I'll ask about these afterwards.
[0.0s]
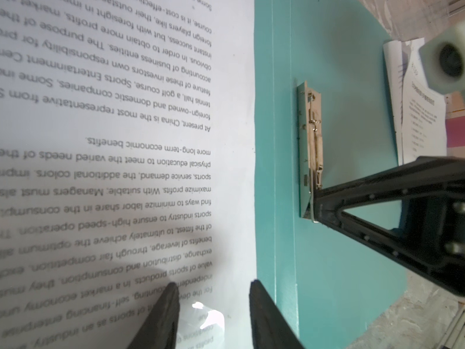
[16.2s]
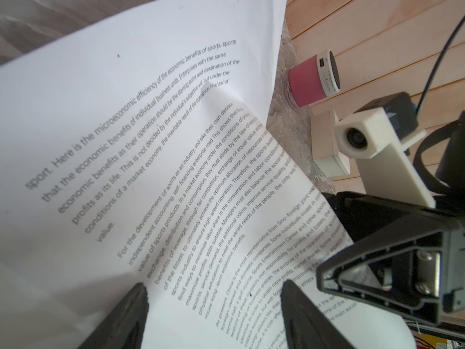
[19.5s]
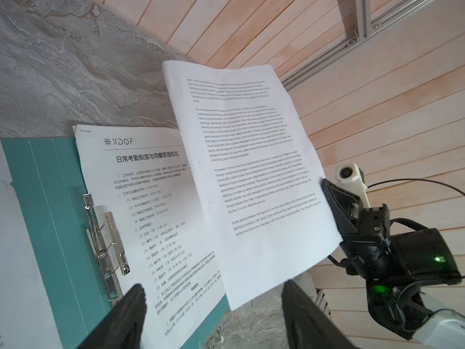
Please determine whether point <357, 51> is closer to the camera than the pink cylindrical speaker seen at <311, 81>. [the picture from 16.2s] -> No.
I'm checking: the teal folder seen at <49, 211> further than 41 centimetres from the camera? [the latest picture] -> No.
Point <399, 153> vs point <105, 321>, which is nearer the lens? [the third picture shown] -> Point <105, 321>.
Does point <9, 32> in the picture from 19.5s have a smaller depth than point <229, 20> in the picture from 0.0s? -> No.
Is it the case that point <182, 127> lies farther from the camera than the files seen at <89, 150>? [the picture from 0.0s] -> Yes.
